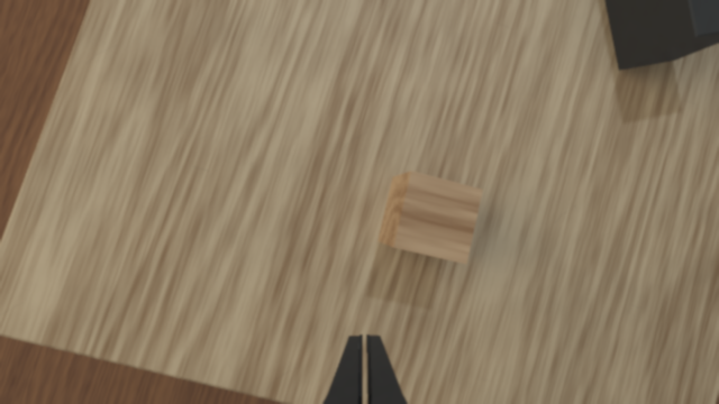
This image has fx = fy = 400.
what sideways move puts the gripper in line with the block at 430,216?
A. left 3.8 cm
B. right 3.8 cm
B. right 3.8 cm

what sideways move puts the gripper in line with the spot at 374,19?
right 0.7 cm

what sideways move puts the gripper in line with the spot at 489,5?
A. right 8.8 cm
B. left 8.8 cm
A. right 8.8 cm

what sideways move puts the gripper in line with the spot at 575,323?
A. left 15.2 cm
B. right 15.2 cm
B. right 15.2 cm

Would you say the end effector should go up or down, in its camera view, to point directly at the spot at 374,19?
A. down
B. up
B. up

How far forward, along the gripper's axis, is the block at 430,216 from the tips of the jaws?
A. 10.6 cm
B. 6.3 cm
A. 10.6 cm

